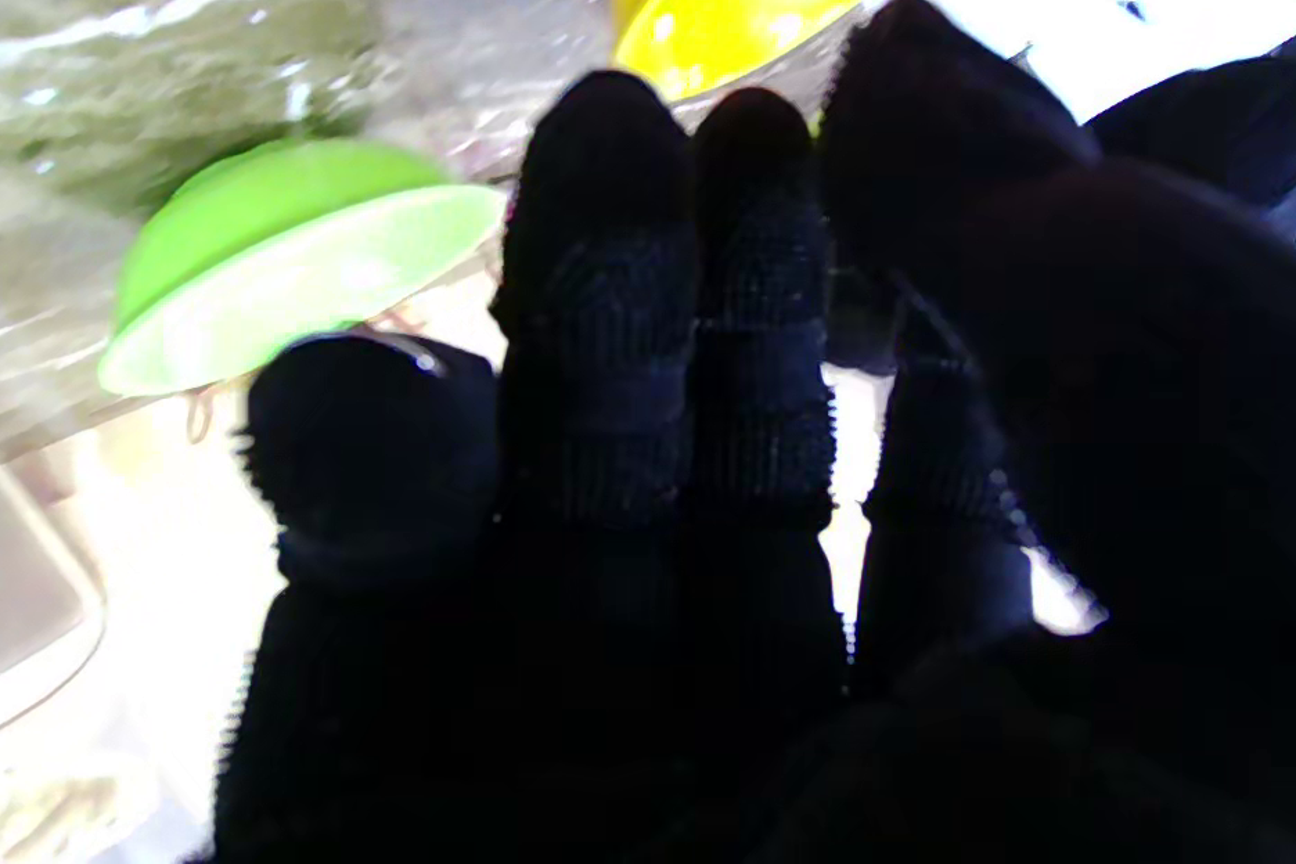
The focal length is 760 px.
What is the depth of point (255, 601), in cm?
48.4
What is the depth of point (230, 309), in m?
0.290
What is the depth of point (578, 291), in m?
0.083
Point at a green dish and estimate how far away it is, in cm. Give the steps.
Position in the image: (310, 229)
Edge pixels: (114, 320), (443, 173)
Size in the image = √((443 − 114)² + (320 − 173)²) = 360 px
True size ≈ 11.0 cm
Distance from the camera = focal length × true size / size in the image = 760 × 11.0 / 360 = 23.2 cm
